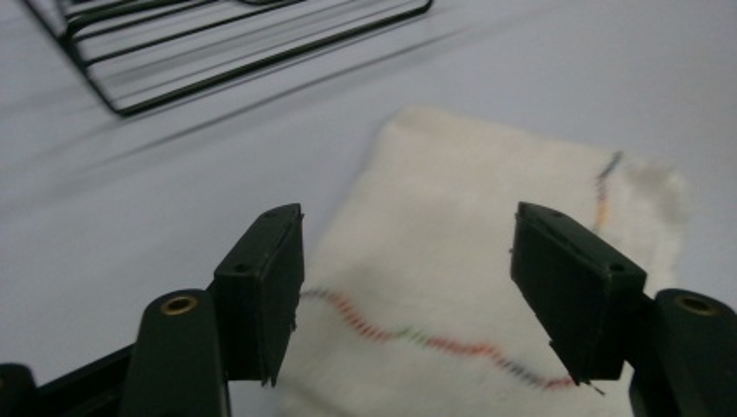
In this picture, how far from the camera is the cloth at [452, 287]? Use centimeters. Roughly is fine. approximately 15 cm
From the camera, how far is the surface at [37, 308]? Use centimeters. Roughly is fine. approximately 14 cm
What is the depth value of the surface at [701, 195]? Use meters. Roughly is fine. approximately 0.19 m
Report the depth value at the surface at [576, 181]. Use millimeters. approximately 188 mm
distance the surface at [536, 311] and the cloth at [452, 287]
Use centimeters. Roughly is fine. approximately 6 cm
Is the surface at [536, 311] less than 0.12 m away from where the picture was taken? yes
